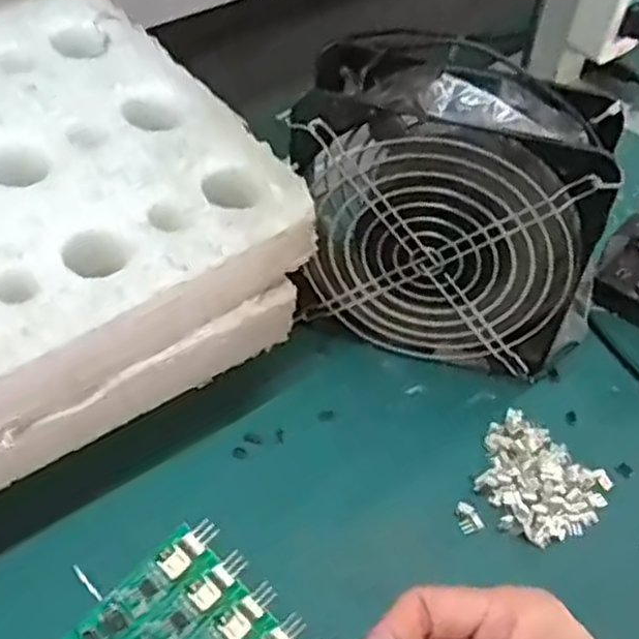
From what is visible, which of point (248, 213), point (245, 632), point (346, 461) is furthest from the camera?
point (346, 461)

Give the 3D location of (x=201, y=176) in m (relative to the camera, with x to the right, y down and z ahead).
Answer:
(-0.052, -0.062, 0.360)

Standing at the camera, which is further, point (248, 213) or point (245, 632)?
point (248, 213)

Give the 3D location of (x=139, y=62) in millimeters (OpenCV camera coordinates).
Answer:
(-89, -125, 407)

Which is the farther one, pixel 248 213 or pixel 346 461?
pixel 346 461

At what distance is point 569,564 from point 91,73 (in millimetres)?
329

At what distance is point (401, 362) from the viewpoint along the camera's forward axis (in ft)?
1.467

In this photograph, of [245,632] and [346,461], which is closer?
[245,632]

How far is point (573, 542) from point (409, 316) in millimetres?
144

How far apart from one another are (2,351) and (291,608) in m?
0.165

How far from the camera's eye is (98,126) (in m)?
0.374

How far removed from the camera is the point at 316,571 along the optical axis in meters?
0.358

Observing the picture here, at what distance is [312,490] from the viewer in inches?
15.27

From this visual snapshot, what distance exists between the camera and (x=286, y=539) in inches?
14.49

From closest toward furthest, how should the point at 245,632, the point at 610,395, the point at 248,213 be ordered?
the point at 245,632
the point at 248,213
the point at 610,395

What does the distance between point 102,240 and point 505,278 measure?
19.2 centimetres

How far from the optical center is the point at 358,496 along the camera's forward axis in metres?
0.388

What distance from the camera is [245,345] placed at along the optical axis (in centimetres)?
37.6

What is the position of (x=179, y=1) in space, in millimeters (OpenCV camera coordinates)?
(-120, -271, 713)

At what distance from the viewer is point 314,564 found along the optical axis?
1.183 feet

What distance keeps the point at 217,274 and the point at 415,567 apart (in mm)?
162

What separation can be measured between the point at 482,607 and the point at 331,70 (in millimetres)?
263

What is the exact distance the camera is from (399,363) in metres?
0.446
